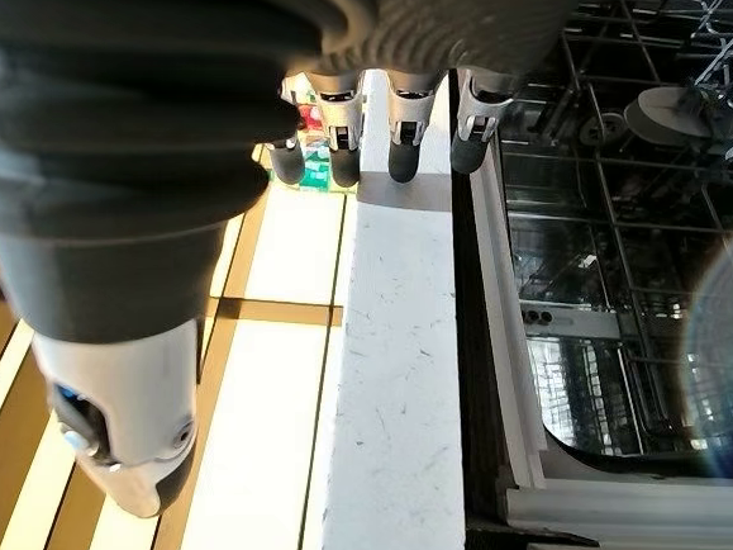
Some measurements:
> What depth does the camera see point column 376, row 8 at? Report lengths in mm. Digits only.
66
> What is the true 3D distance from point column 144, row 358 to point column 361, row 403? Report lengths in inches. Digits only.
2.3
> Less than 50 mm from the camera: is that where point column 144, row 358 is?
No
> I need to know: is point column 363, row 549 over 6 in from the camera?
No
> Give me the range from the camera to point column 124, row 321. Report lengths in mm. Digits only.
62
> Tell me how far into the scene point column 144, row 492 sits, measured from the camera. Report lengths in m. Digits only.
0.082
